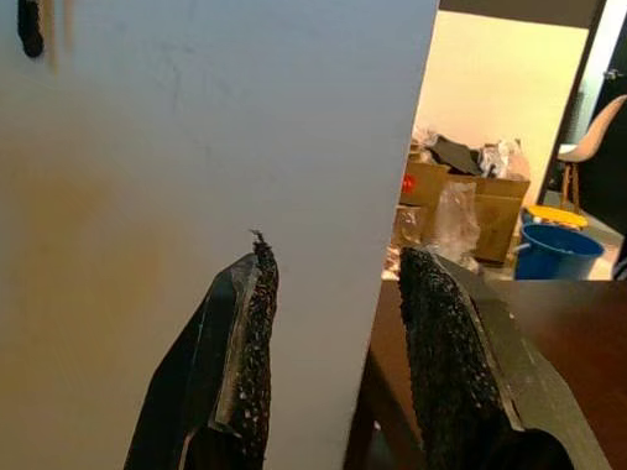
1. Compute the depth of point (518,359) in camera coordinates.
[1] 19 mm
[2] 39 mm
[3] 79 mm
3
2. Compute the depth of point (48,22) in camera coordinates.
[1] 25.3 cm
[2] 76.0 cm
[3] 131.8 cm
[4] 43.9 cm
1
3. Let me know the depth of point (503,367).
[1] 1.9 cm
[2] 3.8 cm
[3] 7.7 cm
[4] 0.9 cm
3
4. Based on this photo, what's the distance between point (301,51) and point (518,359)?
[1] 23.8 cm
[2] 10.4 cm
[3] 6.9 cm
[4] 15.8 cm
1
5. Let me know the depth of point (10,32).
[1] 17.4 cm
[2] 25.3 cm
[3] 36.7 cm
2
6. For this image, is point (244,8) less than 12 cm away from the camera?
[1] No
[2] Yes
1
